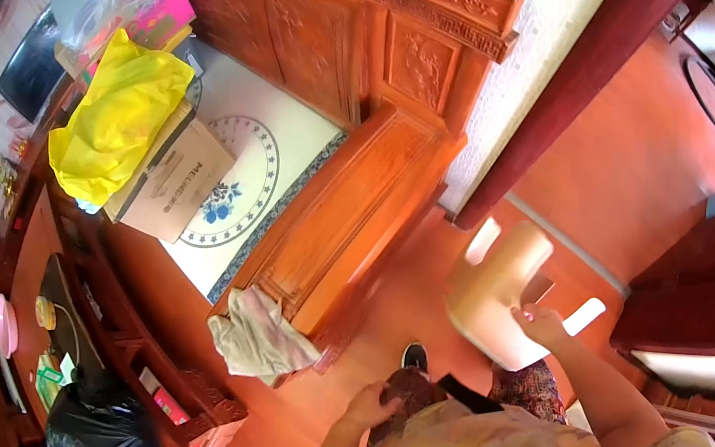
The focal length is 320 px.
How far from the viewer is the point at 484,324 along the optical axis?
517 mm

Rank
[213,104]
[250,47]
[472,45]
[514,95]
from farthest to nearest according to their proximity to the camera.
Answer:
[213,104], [250,47], [514,95], [472,45]

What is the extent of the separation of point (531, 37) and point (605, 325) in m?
1.33

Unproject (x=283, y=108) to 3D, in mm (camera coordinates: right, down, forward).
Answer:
(-296, -431, 1144)

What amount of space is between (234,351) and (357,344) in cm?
76.6

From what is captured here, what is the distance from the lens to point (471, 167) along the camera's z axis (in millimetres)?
818

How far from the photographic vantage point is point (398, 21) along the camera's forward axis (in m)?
0.44

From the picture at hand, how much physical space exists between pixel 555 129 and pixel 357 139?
38.0 centimetres

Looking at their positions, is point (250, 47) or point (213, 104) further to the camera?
point (213, 104)

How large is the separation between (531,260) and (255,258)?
498 millimetres

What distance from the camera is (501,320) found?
502 mm

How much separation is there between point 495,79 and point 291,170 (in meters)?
0.98

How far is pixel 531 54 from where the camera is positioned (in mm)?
399

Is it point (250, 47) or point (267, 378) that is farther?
point (250, 47)

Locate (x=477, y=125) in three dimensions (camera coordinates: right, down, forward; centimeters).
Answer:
(26.2, -22.5, 65.9)

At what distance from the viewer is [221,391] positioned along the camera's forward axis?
3.653 feet

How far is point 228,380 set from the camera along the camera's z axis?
1118mm

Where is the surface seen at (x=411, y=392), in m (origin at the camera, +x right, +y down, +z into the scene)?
(0.094, 0.337, 0.566)

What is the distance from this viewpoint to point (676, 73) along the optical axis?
4.464 ft

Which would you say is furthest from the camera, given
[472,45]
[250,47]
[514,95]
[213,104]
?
[213,104]

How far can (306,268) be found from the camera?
1.843 feet

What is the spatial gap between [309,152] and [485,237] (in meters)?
0.72

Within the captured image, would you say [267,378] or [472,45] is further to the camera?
[267,378]
